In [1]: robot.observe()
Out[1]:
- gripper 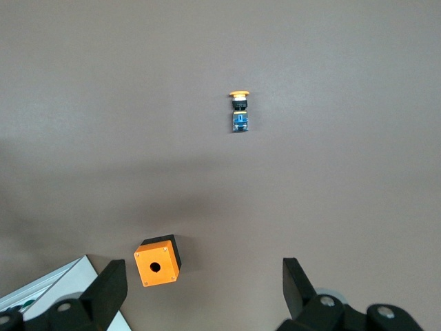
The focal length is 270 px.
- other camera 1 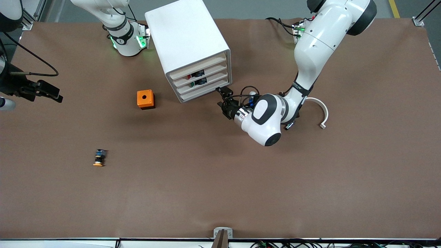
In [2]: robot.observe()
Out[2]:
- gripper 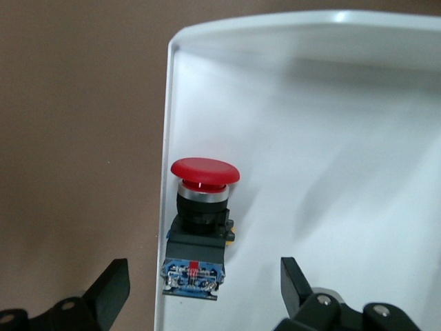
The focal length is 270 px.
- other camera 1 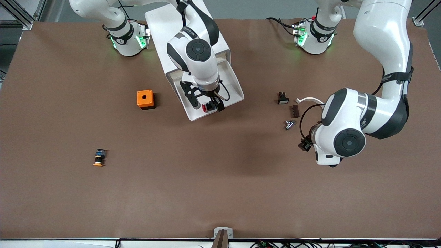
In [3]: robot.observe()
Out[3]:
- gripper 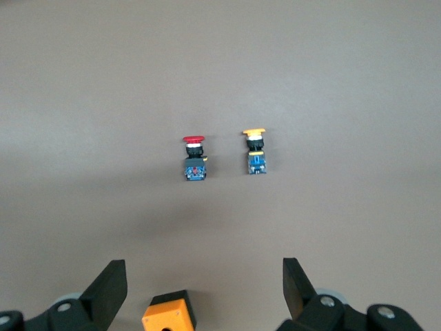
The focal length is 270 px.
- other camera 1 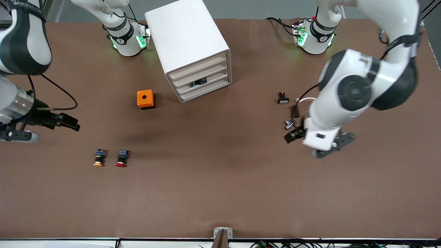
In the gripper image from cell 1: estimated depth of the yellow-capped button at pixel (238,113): 516 millimetres
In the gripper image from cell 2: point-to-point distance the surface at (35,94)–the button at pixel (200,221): 248 millimetres
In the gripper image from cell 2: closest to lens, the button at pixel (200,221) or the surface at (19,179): the button at pixel (200,221)
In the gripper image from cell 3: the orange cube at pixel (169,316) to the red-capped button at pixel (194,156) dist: 284 millimetres
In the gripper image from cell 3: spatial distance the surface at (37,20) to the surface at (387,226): 743 millimetres
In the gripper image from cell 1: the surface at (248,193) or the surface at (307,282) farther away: the surface at (248,193)
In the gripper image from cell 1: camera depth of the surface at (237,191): 576 millimetres
